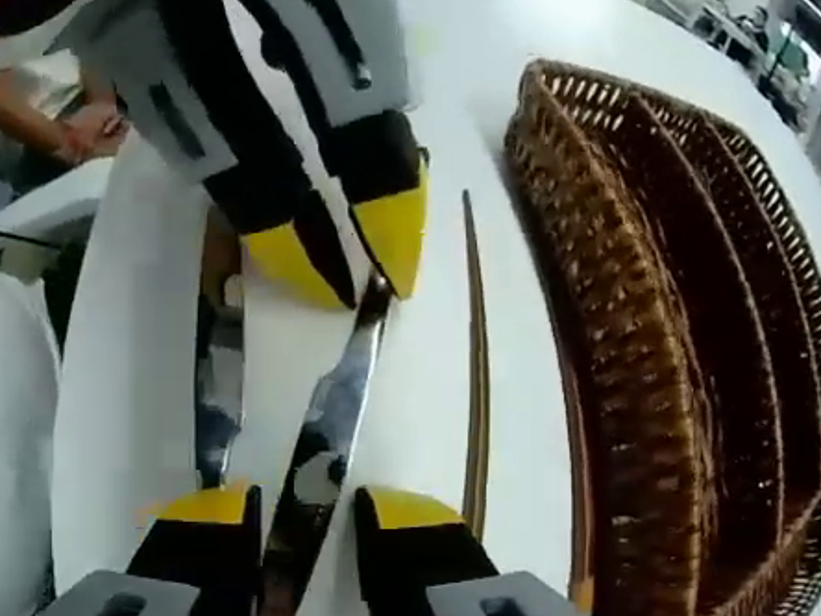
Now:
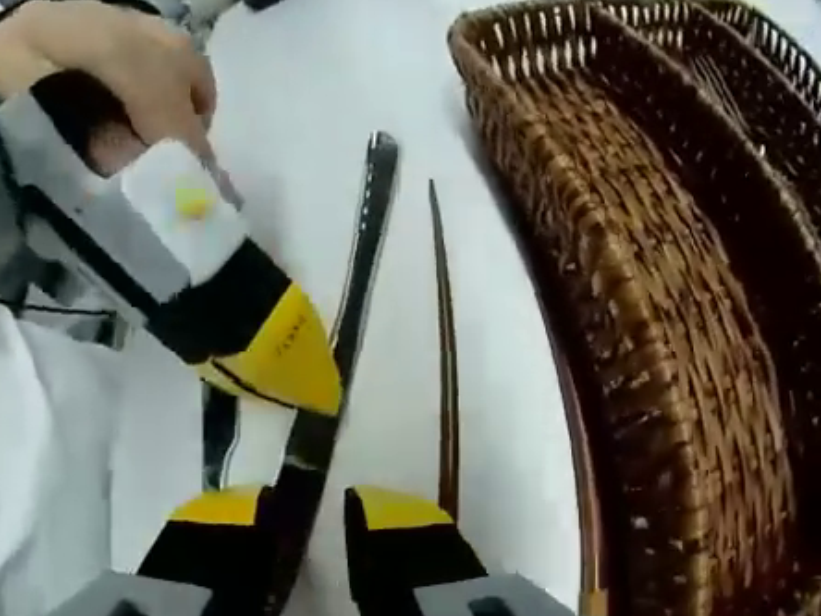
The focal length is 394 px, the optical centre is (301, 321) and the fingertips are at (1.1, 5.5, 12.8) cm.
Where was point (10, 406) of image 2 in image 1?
out of view
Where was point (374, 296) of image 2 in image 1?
[415, 285]
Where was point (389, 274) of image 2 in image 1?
[426, 267]
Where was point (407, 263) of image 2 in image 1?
[442, 259]
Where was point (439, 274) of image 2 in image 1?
[471, 277]
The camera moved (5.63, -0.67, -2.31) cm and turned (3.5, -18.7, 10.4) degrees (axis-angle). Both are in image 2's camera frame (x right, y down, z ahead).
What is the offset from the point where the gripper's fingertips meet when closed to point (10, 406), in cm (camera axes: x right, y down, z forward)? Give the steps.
In image 1: out of view, so can't triangulate
Depth ~ 22.8 cm
Right of the camera ~ -21.8 cm
Down from the camera ~ 6.3 cm
From the fingertips = (right, down, depth) - fingertips = (-21.8, 6.3, 22.8) - (1.1, 5.5, 12.8) = (-22.9, 0.8, 10.0) cm
Would closing now pinch that exact spot? no
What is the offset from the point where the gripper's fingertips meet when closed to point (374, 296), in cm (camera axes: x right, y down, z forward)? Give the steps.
In image 1: (415, 285)
Lens distortion: small
With the camera's turn undone = (415, 285) rotated by (-3.5, 18.7, -10.4) degrees = (565, 269)
Shift in x = 565 - 374 = 191 px
Pixels from centre = 565 - 301 = 264 px
Depth = (focal length * move right - pixels from centre * move ahead) / shift = (394 * 5.63 - 264 * (-2.31)) / 191 = (2218.22 - (-609.84)) / 191 = 2828.06 / 191 = 14.8 cm
Right of the camera = (x - centre x) * depth / focal length = (374 - 301) * 14.8 / 394 = 2.7 cm
Down from the camera = (y - centre y) * depth / focal length = (296 - 321) * 14.8 / 394 = -0.9 cm
From the fingertips = (right, down, depth) - fingertips = (2.7, -0.9, 14.8) - (1.1, 5.5, 12.8) = (1.6, -6.4, 2.0) cm
Would closing now pinch that exact spot? no
